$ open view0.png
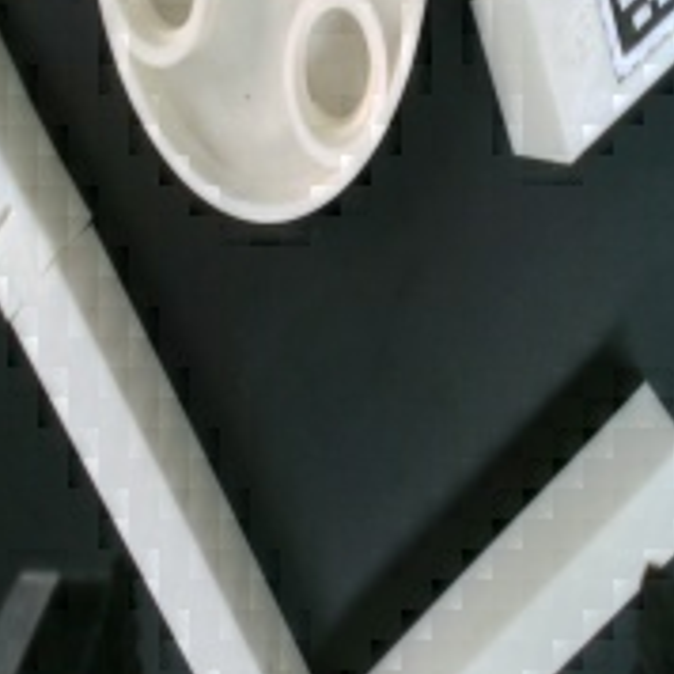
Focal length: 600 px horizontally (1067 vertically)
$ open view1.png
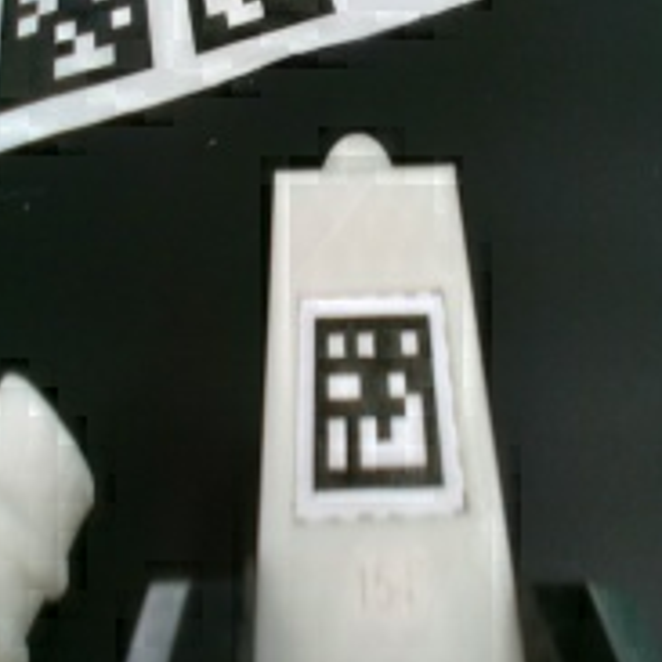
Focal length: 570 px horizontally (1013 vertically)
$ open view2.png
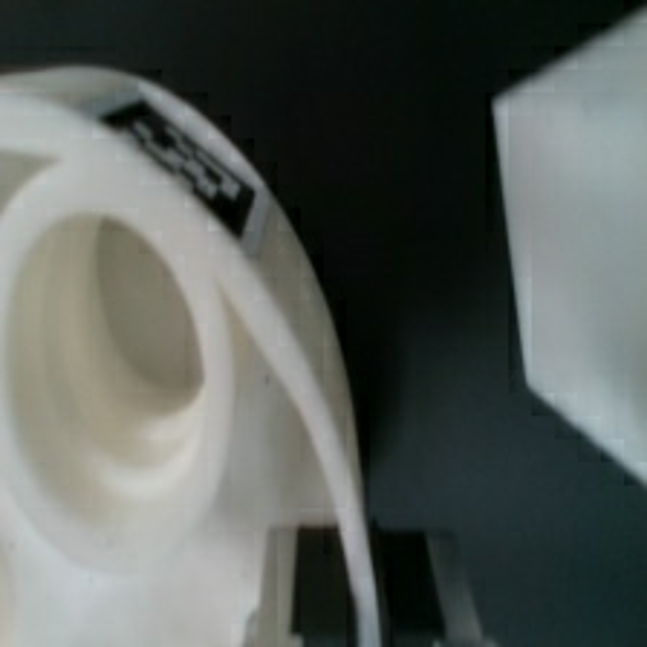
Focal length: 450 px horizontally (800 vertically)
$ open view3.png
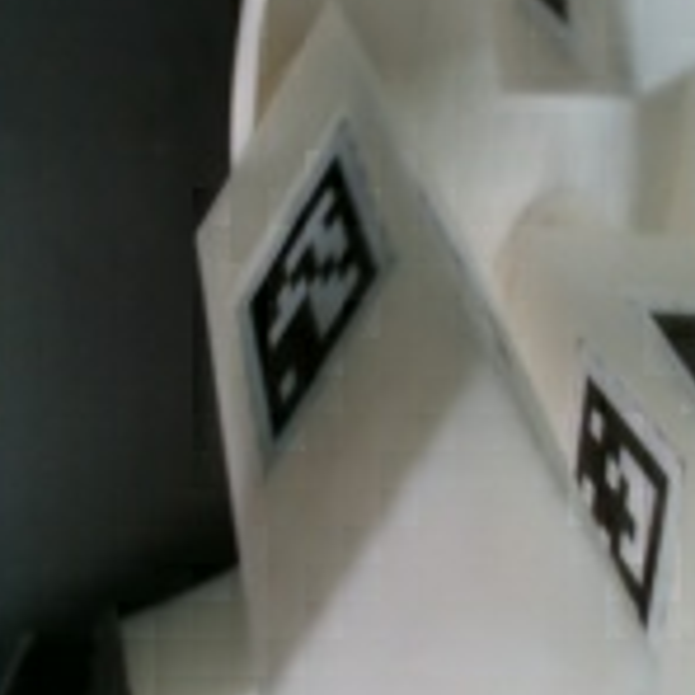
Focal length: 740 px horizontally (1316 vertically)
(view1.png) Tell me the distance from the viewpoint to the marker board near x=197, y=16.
The camera is separated from the marker board near x=197, y=16 by 197 mm.
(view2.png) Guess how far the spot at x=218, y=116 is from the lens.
The range from the camera to the spot at x=218, y=116 is 83 mm.
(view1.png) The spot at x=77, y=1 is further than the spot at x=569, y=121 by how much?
The camera's distance to the spot at x=77, y=1 is greater than its distance to the spot at x=569, y=121 by 32 mm.
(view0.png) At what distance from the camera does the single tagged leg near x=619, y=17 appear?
The single tagged leg near x=619, y=17 appears at a camera distance of 175 mm.
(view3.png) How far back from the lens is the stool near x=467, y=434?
From where the picture was taken, the stool near x=467, y=434 is about 78 mm away.
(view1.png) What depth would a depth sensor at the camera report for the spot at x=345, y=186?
Judging by eye, the spot at x=345, y=186 is 96 mm from the camera.
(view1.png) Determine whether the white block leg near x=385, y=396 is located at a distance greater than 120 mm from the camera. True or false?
false
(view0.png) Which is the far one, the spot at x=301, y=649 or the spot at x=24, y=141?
From the camera's viewpoint, the farther of the spot at x=301, y=649 and the spot at x=24, y=141 is the spot at x=301, y=649.
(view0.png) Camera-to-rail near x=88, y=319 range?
Looking through the camera, the rail near x=88, y=319 is about 201 mm away.
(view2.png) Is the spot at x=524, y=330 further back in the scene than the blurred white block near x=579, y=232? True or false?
true
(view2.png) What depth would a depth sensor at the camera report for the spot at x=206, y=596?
The camera is separated from the spot at x=206, y=596 by 85 mm.
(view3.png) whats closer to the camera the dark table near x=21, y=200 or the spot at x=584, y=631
Of the dark table near x=21, y=200 and the spot at x=584, y=631, the shallower in depth is the spot at x=584, y=631.
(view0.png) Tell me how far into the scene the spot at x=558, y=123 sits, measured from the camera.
The spot at x=558, y=123 sits 181 mm from the camera.
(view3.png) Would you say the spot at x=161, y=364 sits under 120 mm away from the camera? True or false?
false
